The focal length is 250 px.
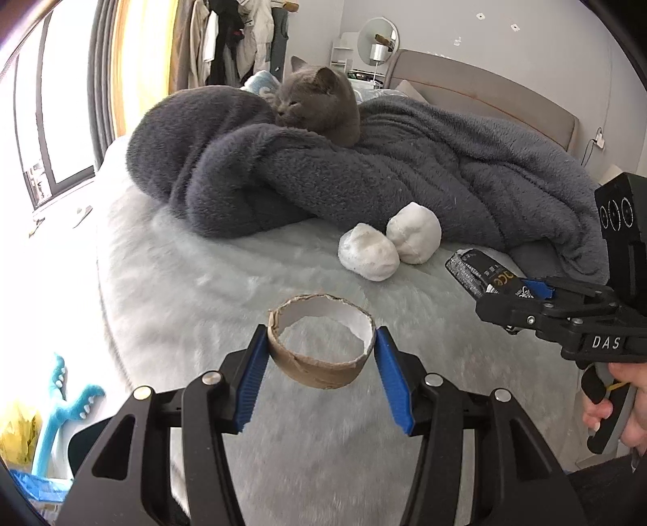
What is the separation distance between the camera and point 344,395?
0.491ft

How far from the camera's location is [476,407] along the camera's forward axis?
6.2cm

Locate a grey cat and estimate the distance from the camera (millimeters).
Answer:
(319, 102), 257 millimeters

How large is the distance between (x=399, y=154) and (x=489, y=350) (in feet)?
0.962

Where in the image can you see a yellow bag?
[15,428]

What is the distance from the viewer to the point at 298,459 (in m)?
0.114

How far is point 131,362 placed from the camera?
0.150 m

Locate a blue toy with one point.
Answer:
(69,405)

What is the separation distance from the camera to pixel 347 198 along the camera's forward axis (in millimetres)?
261

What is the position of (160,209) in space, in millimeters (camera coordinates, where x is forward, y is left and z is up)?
(307, 239, 87)

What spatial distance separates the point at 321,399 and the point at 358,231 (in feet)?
0.502

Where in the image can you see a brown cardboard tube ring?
[323, 373]

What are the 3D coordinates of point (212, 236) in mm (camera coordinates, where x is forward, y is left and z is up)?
(264, 125, 37)

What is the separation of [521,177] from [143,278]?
52.2 cm

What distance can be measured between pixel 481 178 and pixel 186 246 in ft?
1.482

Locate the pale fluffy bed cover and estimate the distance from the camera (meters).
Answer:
(201, 291), 0.202 meters

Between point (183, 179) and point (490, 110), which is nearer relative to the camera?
point (183, 179)

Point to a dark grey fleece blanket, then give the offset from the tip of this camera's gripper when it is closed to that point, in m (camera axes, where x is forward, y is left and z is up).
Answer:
(363, 174), offset (0.142, -0.049, 0.144)

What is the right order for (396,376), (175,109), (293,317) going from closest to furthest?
1. (396,376)
2. (293,317)
3. (175,109)

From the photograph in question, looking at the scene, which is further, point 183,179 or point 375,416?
point 183,179

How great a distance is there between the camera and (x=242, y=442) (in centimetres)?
11.9

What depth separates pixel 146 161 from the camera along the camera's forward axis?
0.229 m

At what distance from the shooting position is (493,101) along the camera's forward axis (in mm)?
1089
